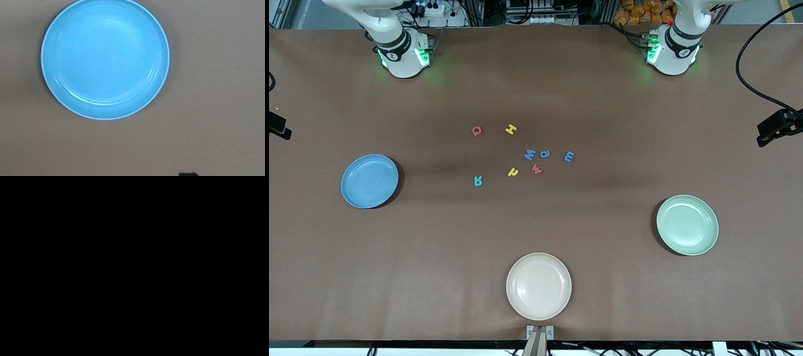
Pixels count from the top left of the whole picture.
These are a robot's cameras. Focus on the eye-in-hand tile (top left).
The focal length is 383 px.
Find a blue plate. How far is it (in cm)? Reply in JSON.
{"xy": [105, 57], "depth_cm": 60.3}
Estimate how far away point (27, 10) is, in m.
0.594
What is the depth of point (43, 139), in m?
0.633
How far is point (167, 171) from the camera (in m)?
0.643
